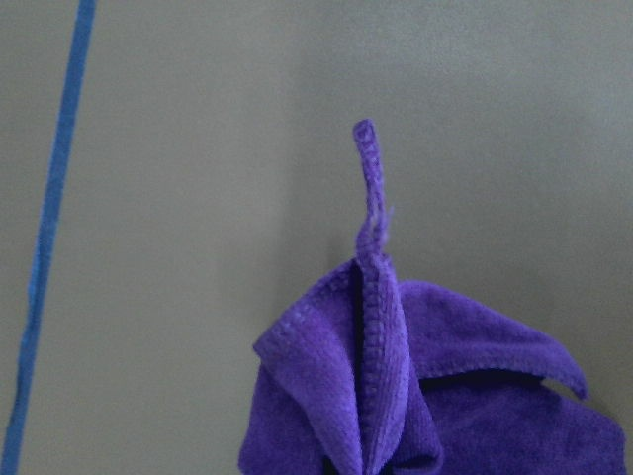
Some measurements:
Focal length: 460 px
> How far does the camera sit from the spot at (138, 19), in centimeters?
23.3 cm
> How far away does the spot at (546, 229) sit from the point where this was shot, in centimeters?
21.2 cm
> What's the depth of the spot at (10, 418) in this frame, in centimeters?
24.3 cm
